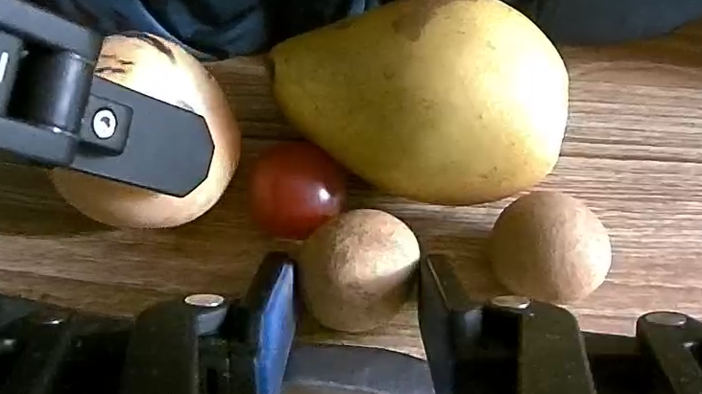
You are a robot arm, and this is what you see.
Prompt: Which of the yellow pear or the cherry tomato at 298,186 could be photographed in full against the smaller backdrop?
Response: the cherry tomato

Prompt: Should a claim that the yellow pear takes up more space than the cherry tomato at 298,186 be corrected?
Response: no

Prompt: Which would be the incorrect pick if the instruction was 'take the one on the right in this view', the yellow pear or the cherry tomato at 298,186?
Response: the cherry tomato

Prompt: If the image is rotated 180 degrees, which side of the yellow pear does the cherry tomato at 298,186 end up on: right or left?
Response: right

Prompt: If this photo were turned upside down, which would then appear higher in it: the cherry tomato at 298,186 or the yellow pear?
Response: the cherry tomato

